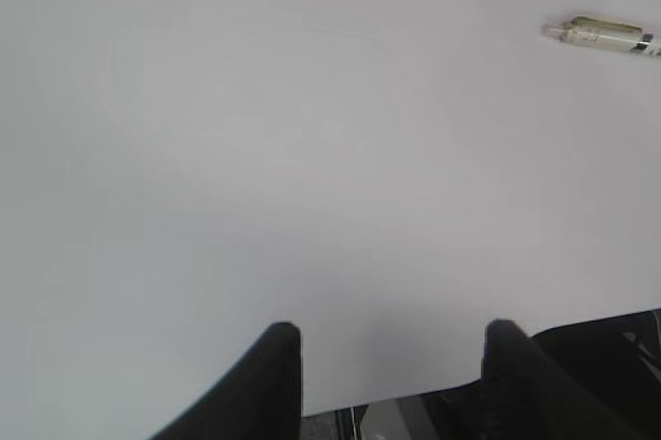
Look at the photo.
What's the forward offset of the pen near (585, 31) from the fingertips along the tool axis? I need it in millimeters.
261 millimeters.
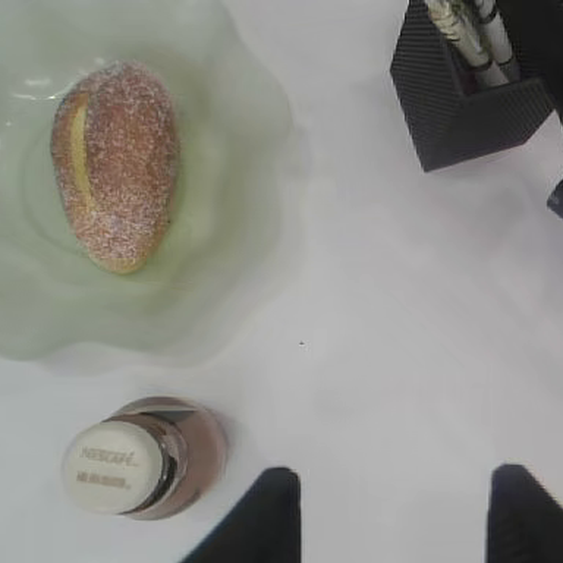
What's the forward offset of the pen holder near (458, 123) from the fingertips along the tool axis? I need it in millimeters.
294 millimeters.
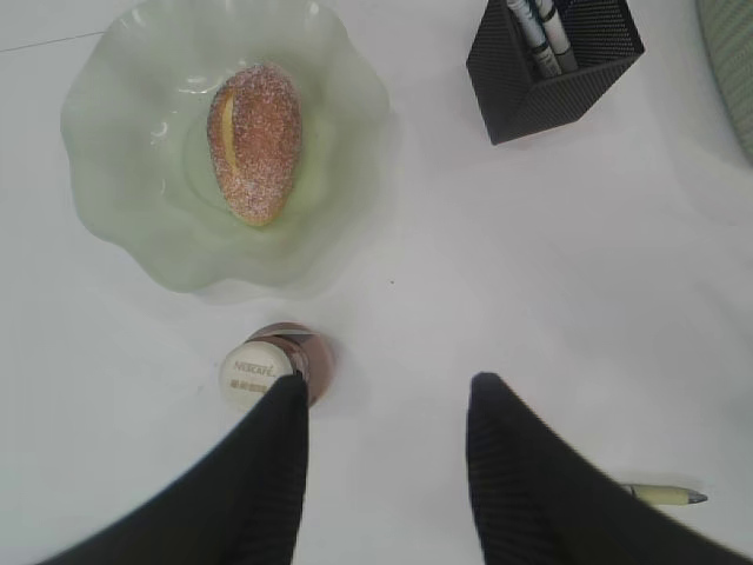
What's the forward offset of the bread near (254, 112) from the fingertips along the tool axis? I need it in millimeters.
292 millimeters.
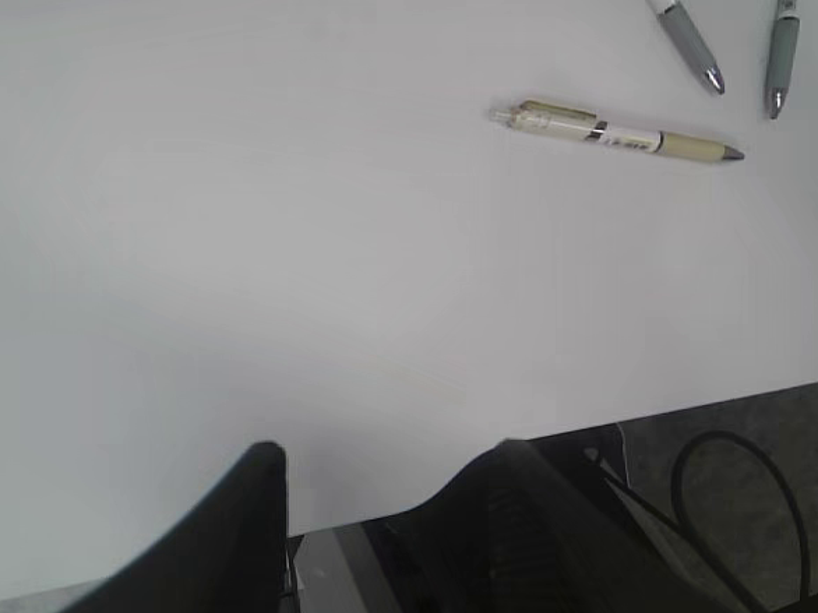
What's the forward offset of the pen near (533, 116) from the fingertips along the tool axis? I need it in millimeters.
267 millimeters.
